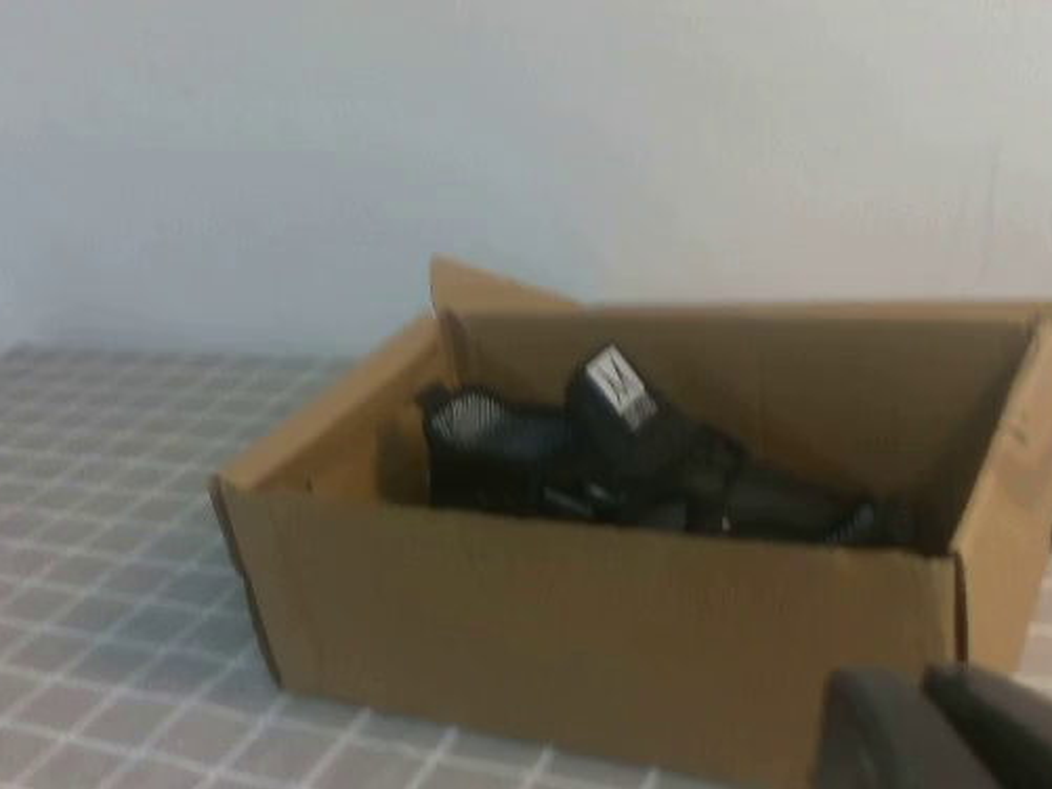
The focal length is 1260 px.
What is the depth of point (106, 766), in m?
0.605
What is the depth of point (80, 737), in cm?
63.1
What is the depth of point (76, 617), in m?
0.740
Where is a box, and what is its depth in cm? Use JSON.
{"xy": [677, 651], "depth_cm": 48.8}
